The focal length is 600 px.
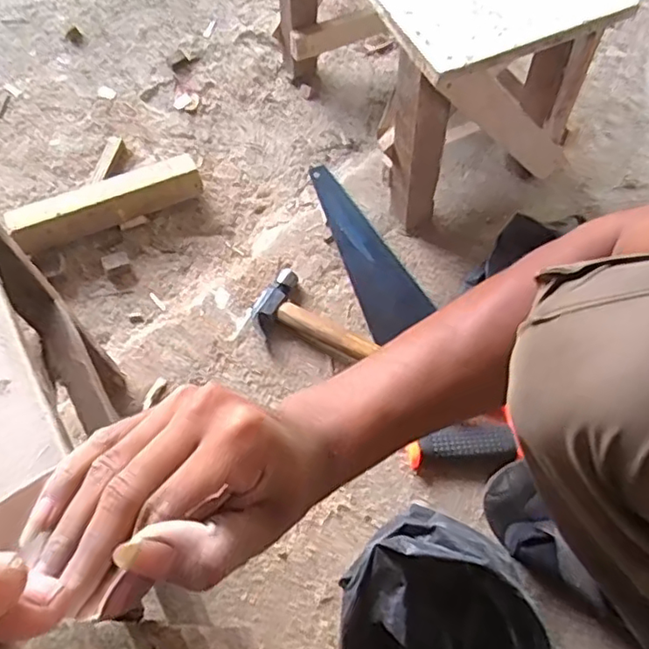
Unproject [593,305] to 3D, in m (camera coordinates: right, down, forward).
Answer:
(0.113, -0.009, 0.254)

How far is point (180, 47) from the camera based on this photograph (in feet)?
2.995

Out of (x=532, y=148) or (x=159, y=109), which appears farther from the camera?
(x=159, y=109)

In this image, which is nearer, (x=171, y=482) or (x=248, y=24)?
(x=171, y=482)

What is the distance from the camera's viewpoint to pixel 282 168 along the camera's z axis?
0.818 metres

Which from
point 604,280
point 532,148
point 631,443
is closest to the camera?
point 631,443

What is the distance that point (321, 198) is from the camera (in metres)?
0.760

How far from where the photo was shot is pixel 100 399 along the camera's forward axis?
1.495ft

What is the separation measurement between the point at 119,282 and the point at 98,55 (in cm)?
42.1

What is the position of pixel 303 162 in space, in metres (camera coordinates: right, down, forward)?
(-0.028, -0.227, 0.819)

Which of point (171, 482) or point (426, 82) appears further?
point (426, 82)

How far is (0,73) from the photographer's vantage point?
35.19 inches

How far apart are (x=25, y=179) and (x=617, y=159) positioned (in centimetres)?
79.9

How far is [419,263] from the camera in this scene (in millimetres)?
731

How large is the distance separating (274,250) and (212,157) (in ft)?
0.644

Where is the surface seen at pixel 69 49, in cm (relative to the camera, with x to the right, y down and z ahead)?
(-40.3, -43.7, 92.1)

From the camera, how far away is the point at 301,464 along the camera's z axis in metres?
0.271

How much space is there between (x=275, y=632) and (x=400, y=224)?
18.22 inches

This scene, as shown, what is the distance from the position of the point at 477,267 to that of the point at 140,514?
54.1cm

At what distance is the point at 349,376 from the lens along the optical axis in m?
0.339

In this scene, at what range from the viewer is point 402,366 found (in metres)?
0.336

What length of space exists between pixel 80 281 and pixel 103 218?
8.5cm

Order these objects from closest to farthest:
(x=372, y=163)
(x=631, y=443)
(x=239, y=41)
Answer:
(x=631, y=443), (x=372, y=163), (x=239, y=41)
